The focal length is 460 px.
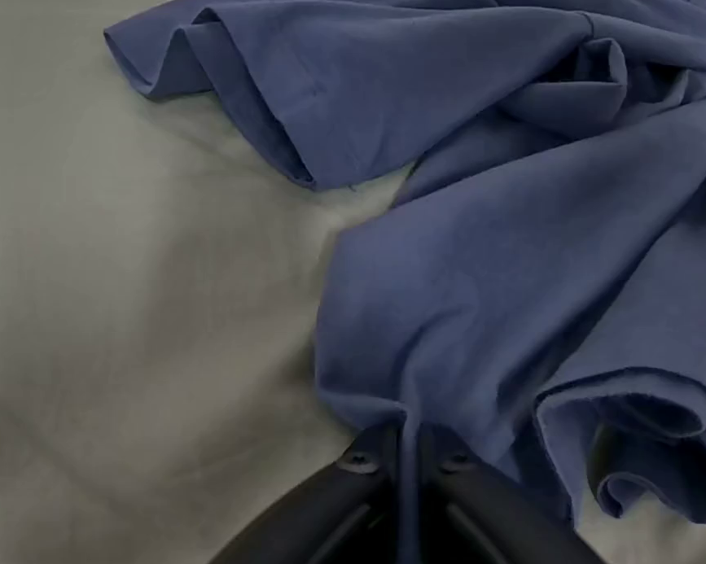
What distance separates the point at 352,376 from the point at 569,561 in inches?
2.92

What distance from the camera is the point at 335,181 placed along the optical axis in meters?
0.148

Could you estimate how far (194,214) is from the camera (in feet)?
0.457

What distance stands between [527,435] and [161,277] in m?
0.114

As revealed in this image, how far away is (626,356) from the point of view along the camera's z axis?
0.348ft

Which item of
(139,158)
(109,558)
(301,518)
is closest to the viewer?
(301,518)

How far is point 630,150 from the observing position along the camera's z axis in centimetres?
13.9

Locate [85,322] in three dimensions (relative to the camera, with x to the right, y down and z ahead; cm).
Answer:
(-7.7, 1.3, 12.0)

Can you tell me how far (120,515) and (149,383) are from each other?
0.037 metres

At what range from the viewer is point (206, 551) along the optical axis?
4.07 inches

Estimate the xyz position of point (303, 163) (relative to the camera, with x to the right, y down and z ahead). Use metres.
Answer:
(-0.017, -0.038, 0.147)

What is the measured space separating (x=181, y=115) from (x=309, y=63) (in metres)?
0.051

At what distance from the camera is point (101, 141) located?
0.478 ft

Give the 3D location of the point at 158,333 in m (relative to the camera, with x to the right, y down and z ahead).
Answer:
(-0.055, 0.015, 0.124)

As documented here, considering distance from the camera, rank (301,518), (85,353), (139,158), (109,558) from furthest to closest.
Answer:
(139,158) > (85,353) > (109,558) > (301,518)

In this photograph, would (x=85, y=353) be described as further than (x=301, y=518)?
Yes

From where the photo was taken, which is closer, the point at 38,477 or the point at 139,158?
the point at 38,477

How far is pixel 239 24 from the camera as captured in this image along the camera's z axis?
0.142m

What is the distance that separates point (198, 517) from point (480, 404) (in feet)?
0.260

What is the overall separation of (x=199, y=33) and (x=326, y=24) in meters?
0.046

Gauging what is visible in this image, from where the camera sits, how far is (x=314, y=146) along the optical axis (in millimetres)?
147

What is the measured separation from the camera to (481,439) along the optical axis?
11.6 cm

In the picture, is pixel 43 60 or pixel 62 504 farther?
pixel 43 60
